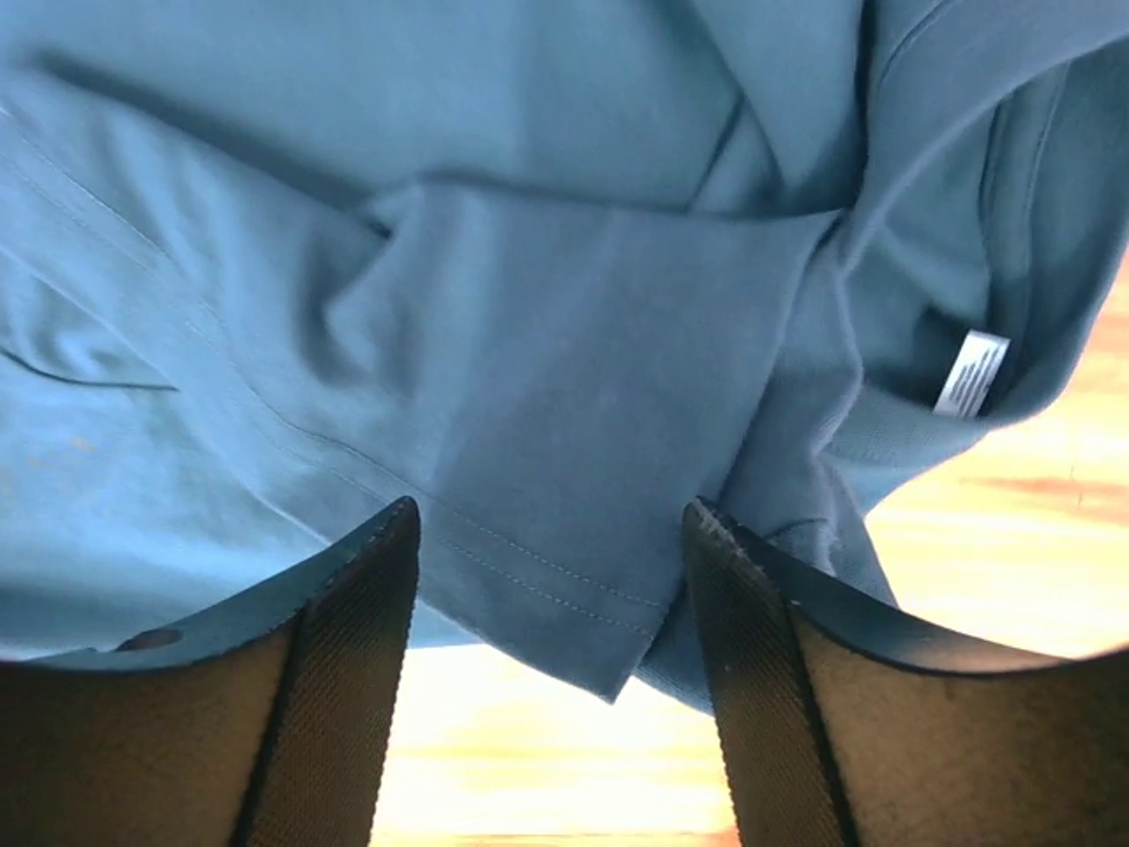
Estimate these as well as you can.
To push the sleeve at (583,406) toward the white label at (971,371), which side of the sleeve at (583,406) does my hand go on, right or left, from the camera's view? Left.
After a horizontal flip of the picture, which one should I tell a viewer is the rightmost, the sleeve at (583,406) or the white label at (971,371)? The sleeve.
